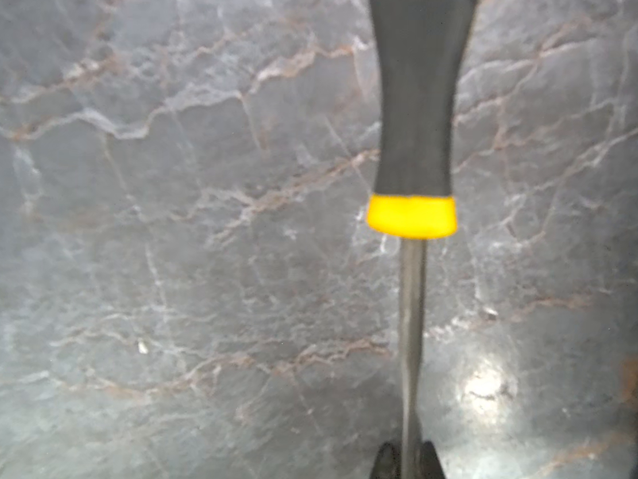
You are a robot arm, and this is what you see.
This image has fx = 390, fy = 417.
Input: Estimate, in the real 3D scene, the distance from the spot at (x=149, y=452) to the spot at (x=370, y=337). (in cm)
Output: approx. 5.7 centimeters
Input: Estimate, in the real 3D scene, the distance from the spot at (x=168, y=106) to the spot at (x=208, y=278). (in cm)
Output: approx. 3.4 centimeters
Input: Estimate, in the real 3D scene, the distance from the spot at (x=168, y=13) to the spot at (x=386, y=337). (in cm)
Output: approx. 7.6 centimeters
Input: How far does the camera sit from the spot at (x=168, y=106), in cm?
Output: approx. 8.5 centimeters
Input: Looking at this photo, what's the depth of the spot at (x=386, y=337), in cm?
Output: approx. 8.9 centimeters
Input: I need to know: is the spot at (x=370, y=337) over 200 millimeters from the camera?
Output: nope
